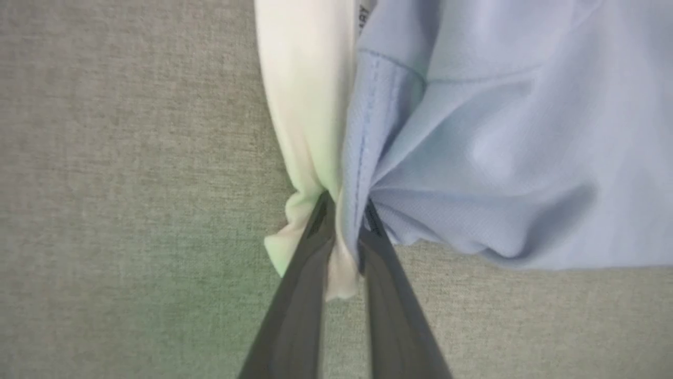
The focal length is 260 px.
The Euclidean distance from the surface at (191, 338) to the surface at (63, 366) measures 5.3 centimetres.
The Euclidean distance from the surface at (493, 119) to the surface at (451, 136) measures 1.5 centimetres.
The Euclidean distance from the surface at (325, 94) to the surface at (200, 51) measures 4.7 centimetres.
Relative to the camera, the surface at (325, 94) sits at a depth of 9.1 centimetres.
From the lens, the surface at (451, 136) is about 8.3 centimetres away.
From the lens, the surface at (50, 161) is about 8.6 centimetres away.
